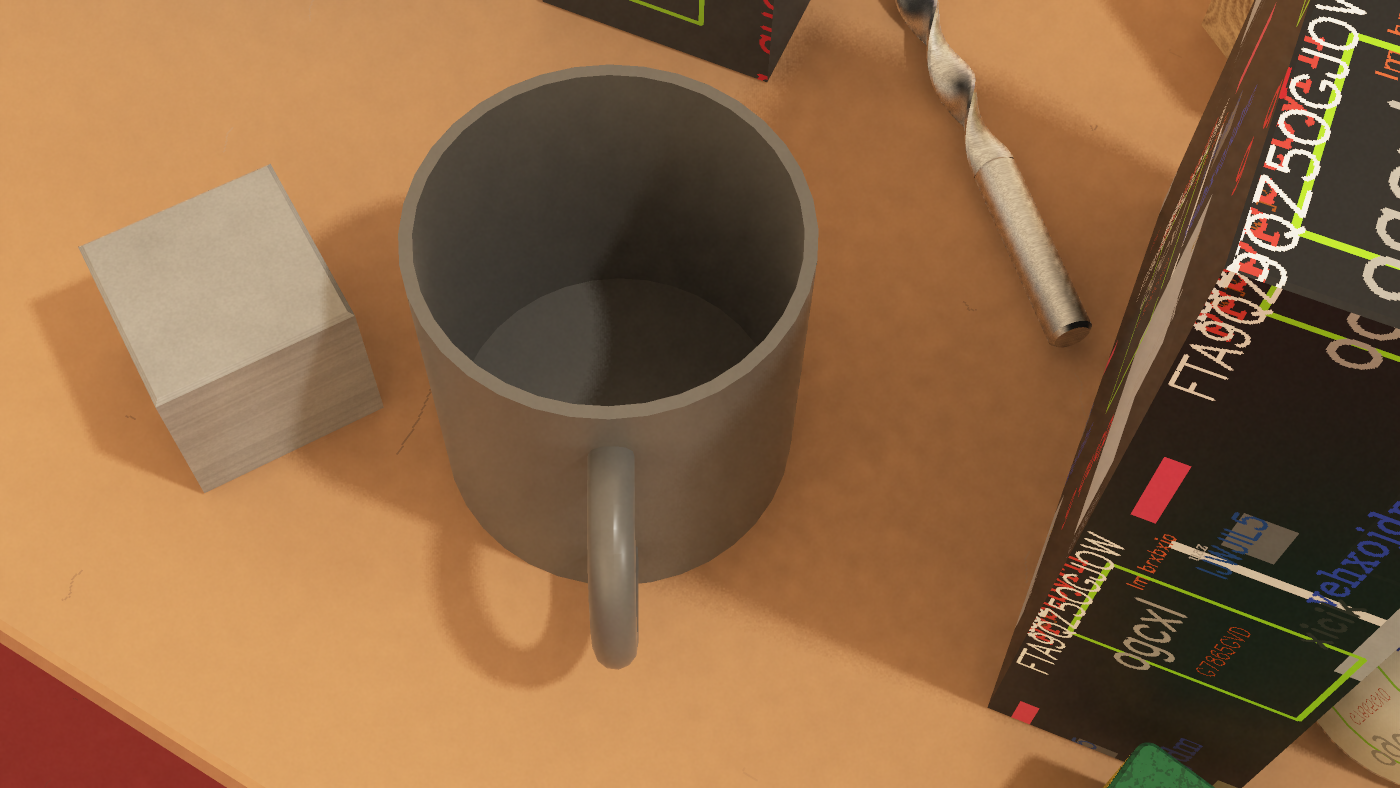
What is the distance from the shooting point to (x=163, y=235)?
16.55 inches

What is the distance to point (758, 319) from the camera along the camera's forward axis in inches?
17.72

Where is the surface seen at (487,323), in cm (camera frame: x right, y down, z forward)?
(-5.6, -1.9, 45.5)

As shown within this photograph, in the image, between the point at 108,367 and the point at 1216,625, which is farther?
the point at 108,367

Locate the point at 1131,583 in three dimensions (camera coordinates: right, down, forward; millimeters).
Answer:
(83, 37, 334)

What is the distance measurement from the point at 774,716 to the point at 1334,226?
214 millimetres

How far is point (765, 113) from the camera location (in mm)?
502

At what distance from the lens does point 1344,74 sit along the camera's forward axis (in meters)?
0.257

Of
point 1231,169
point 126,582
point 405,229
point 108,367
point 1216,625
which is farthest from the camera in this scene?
point 108,367

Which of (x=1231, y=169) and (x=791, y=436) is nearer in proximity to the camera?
(x=1231, y=169)

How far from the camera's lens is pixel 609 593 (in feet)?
1.170

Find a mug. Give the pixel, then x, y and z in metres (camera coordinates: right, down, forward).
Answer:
(612, 302), at (-0.024, -0.025, 0.467)

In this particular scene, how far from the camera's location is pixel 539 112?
0.399 meters

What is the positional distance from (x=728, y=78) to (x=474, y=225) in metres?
0.123

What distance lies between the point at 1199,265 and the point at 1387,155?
0.041m

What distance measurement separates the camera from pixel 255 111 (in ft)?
1.639

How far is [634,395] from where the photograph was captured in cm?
45.4

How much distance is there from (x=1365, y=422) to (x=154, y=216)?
0.946 ft
